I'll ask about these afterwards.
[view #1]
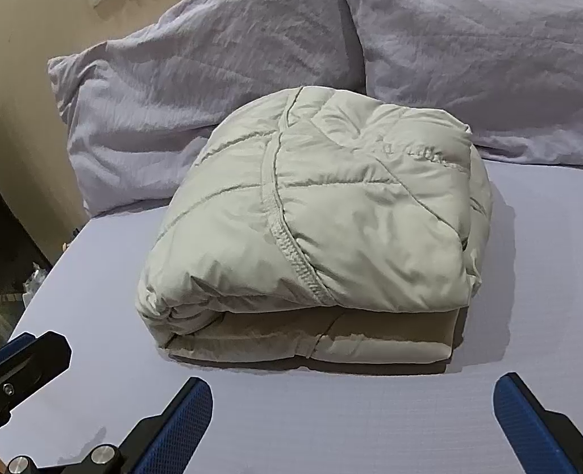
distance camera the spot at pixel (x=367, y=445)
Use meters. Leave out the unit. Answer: 0.161
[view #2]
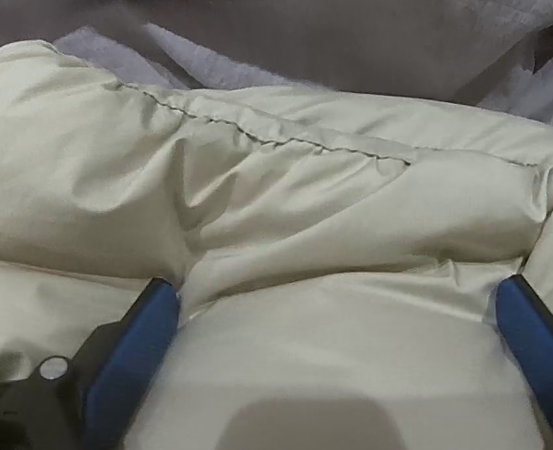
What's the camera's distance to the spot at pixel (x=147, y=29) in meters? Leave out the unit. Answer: 0.143
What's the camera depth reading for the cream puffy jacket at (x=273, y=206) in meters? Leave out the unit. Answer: 0.108
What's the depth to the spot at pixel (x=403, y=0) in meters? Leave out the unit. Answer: 0.126
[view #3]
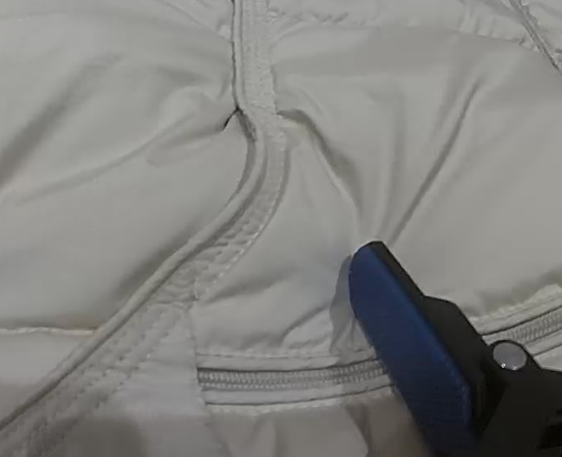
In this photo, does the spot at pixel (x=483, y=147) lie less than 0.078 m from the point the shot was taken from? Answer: no
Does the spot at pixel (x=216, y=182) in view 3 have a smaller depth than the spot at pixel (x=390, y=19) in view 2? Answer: yes
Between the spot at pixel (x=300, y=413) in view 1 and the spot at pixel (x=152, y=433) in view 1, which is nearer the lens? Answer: spot at pixel (x=152, y=433) in view 1
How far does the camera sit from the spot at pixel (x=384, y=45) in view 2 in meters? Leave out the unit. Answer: 0.142
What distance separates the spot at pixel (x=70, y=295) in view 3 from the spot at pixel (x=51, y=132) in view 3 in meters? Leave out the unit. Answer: 0.036
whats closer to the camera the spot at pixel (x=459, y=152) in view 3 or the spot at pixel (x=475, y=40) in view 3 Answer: spot at pixel (x=459, y=152) in view 3
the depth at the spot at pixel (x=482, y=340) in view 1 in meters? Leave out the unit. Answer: 0.190
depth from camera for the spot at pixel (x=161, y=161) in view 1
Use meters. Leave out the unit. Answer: 0.524
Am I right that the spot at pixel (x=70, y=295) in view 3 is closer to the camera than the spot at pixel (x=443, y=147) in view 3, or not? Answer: yes
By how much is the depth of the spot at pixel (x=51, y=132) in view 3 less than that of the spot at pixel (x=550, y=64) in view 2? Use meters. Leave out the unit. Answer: 0.051
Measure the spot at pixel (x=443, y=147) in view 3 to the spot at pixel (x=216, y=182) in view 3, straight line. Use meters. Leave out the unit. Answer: 0.063
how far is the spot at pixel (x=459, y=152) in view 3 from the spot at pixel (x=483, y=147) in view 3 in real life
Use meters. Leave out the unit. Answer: 0.009
